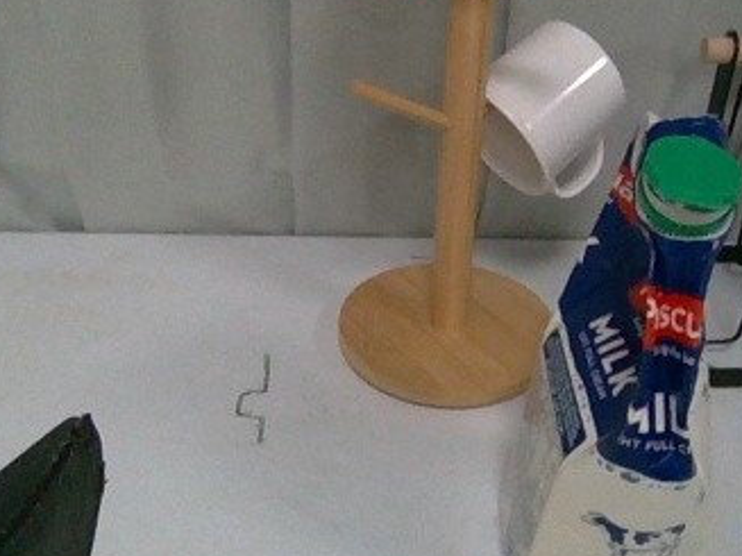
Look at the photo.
tool tip to the green cap at (693, 178)	19 centimeters.
the cup at (557, 87) range from camera	46 centimeters.
L/R of the cup at (557, 87) w.r.t. gripper	Right.
